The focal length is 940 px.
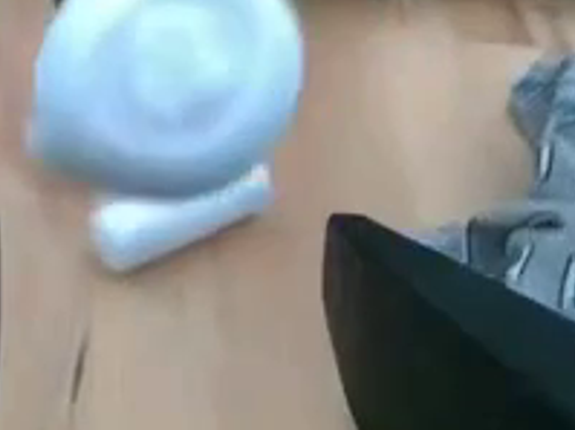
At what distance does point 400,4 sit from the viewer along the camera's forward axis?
1.777ft

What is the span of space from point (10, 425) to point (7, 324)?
41 millimetres

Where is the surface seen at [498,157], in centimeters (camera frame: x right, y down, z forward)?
(9.6, -2.9, 47.1)

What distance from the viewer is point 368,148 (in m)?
0.454

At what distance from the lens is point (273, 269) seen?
0.390 meters

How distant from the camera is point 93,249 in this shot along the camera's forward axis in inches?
14.64

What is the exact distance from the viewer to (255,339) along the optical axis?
36.5 centimetres

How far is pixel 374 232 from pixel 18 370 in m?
0.253

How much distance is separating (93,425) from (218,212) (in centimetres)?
10.3

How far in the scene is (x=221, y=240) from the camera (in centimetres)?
39.3

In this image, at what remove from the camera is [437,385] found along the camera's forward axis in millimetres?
87

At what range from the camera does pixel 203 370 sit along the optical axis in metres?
0.350

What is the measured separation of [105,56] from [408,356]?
6.1 cm

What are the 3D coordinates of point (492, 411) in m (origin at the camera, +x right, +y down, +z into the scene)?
(0.015, 0.015, 0.079)

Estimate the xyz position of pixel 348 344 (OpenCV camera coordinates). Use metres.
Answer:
(0.006, 0.013, 0.105)

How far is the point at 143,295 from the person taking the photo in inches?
14.37
